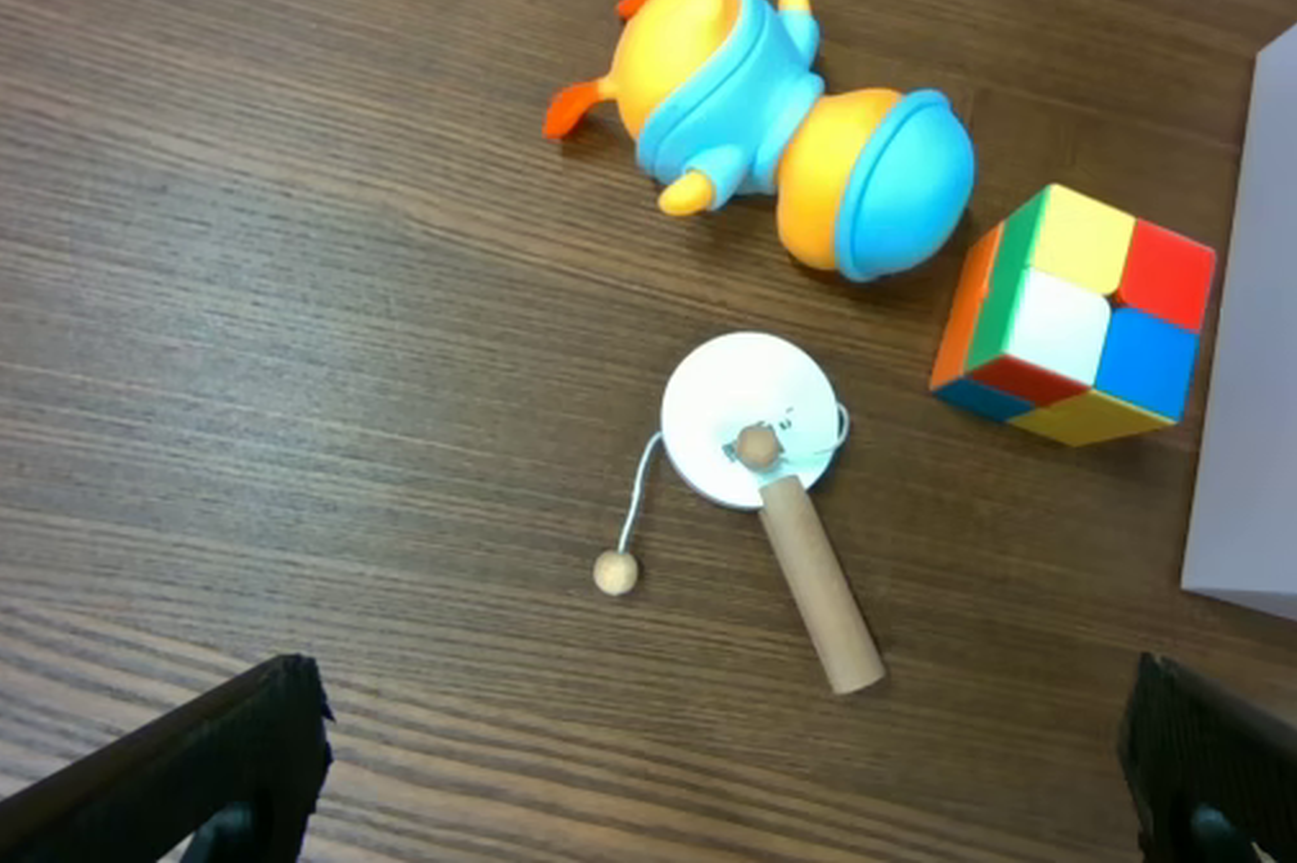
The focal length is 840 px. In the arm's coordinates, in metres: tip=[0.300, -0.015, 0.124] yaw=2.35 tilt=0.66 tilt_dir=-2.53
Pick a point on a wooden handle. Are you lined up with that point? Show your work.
Wooden handle: pixel (825, 604)
Spot straight below the gripper: (659, 622)
Gap right in the picture ~ 0.043 m
Gap up in the picture ~ 0.005 m
Picture right, in the arm's axes = (cos(yaw), sin(yaw)) = (cos(2.35), sin(2.35)) = (-0.703, 0.711)
Picture up, in the arm's axes = (-sin(yaw), cos(yaw)) = (-0.711, -0.703)
Move = gap right * picture right + gap up * picture up = 0.043 * (-0.703, 0.711) + 0.005 * (-0.711, -0.703) = (-0.034, 0.027) m
New position = tip + move = (0.300, -0.015) + (-0.034, 0.027) = (0.266, 0.012) m
Length of the move = sqrt((-0.034)**2 + 0.027**2) = 0.043 m
Lined up (within 0.02 m)? 0.043 >= 0.02, so no
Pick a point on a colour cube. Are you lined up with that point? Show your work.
Colour cube: pixel (1072, 337)
Spot straight below the gripper: (659, 622)
Gap right in the picture ~ 0.099 m
Gap up in the picture ~ 0.073 m
Picture right, in the arm's axes = (cos(yaw), sin(yaw)) = (cos(2.35), sin(2.35)) = (-0.703, 0.711)
Picture up, in the arm's axes = (-sin(yaw), cos(yaw)) = (-0.711, -0.703)
Move = gap right * picture right + gap up * picture up = 0.099 * (-0.703, 0.711) + 0.073 * (-0.711, -0.703) = (-0.121, 0.019) m
New position = tip + move = (0.300, -0.015) + (-0.121, 0.019) = (0.179, 0.004) m
Length of the move = sqrt((-0.121)**2 + 0.019**2) = 0.122 m
Lined up (within 0.02 m)? 0.122 >= 0.02, so no
